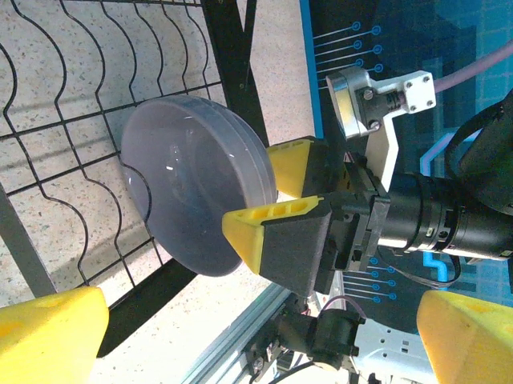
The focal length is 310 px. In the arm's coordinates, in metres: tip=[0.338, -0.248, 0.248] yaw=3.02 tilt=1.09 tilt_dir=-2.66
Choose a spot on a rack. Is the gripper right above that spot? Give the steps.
Rack: pixel (82, 60)
Spot straight below the gripper: (27, 255)
Gap right in the picture ≈ 0.059 m
Gap up in the picture ≈ 0.160 m
Picture right, in the arm's axes = (cos(yaw), sin(yaw)) = (cos(3.02), sin(3.02)) = (-0.993, 0.121)
Picture up, in the arm's axes = (-sin(yaw), cos(yaw)) = (-0.121, -0.993)
Move = gap right × picture right + gap up × picture up = 0.059 × (-0.993, 0.121) + 0.160 × (-0.121, -0.993) = (-0.078, -0.152) m
Goal = tip + move = (0.338, -0.248) + (-0.078, -0.152) = (0.260, -0.400) m
Distance to move = √((-0.078)² + (-0.152)²) = 0.171 m
Lined up (within 0.02 m)? 0.171 ≥ 0.02, so no
